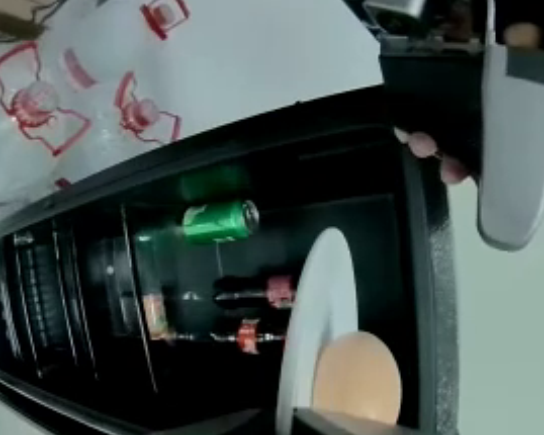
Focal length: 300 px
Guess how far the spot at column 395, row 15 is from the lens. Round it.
13 cm
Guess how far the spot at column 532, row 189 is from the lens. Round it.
10 cm
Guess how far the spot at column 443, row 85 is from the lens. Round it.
14 cm
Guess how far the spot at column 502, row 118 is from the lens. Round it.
10 cm
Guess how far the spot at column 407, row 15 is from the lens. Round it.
13 cm
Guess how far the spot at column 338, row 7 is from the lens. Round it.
76 cm
